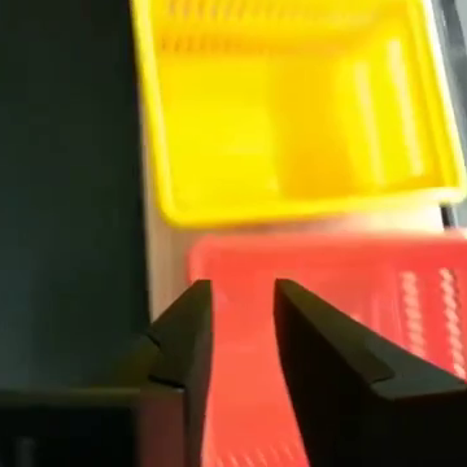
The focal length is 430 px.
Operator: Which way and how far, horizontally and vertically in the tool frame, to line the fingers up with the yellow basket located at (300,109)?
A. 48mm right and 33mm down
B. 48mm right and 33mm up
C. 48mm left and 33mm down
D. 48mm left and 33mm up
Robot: B. 48mm right and 33mm up
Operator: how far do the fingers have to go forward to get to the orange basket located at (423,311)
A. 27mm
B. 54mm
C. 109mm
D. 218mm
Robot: C. 109mm
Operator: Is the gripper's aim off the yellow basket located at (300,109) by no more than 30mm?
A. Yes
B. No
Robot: B. No
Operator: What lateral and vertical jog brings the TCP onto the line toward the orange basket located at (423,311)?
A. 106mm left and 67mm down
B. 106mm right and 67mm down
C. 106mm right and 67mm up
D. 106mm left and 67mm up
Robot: B. 106mm right and 67mm down
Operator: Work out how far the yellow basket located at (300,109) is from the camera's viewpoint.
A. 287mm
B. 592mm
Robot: A. 287mm
